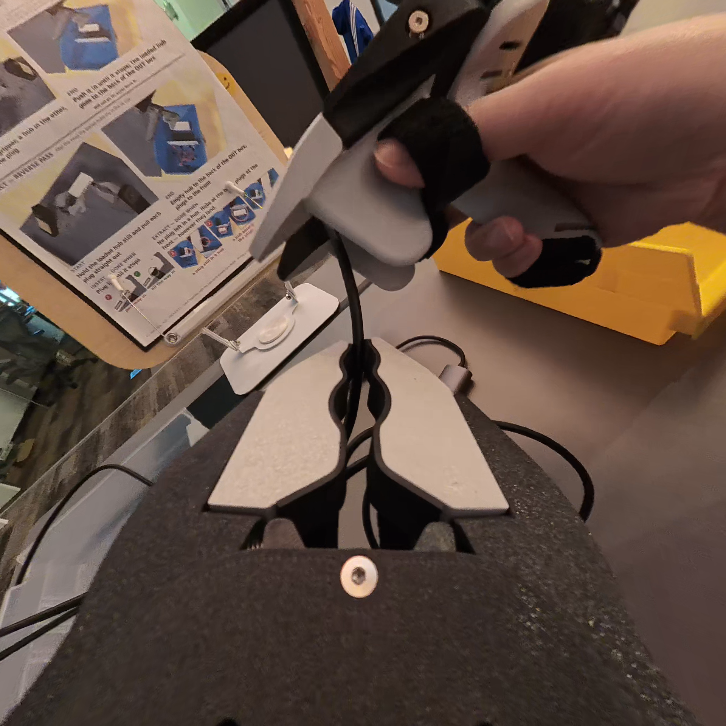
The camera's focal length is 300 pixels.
How far is the yellow bin at pixel (628,290) located from the grey connector at pixel (455,375), in centimeters? Roughly is fine.
Answer: As the crow flies, the yellow bin at pixel (628,290) to the grey connector at pixel (455,375) is 14 cm.
How much distance separates the camera from the spot at pixel (63,341), in centimeters? Roughly is fine.
Answer: The depth of the spot at pixel (63,341) is 474 cm.
What's the z-distance of the yellow bin at pixel (628,290) from the camera, in centimeters? Roughly is fine.
Answer: The depth of the yellow bin at pixel (628,290) is 22 cm.
How far is it from the instruction sheet at pixel (118,165) over to the worktop at pixel (589,432), in centimeters? Roughly is fine.
Answer: The distance of the instruction sheet at pixel (118,165) from the worktop at pixel (589,432) is about 53 cm.
is the spot at pixel (85,435) more distant from the lens than the grey connector at pixel (455,375)
Reply YES or NO.
Answer: YES
